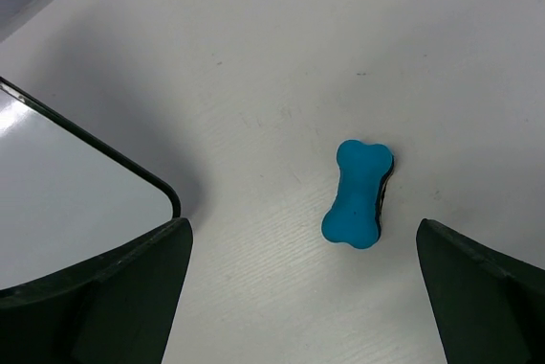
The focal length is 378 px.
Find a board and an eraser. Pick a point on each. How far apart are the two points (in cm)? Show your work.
Board: at (67, 185), depth ≈ 25.8 cm
Eraser: at (358, 192), depth ≈ 25.2 cm
Gap across the image ≈ 20.0 cm
Depth gap = 25.8 - 25.2 = 0.6 cm
Distance = sqrt(gap across the image^2 + depth gap^2) = sqrt(20.0^2 + 0.6^2) = 20.0 cm
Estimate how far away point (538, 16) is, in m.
0.250
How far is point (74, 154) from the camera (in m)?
0.252
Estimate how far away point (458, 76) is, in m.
0.261
